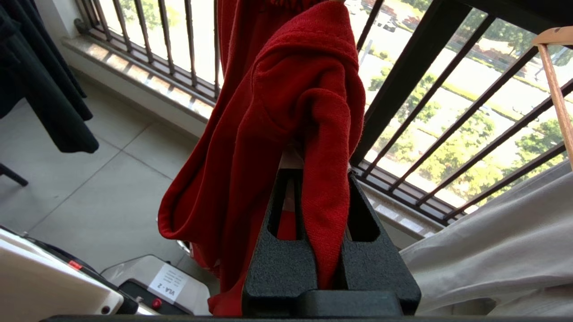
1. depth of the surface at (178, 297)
35.9 in
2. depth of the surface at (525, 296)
19.6 in
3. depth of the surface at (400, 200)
48.0 in
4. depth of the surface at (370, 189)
48.2 in
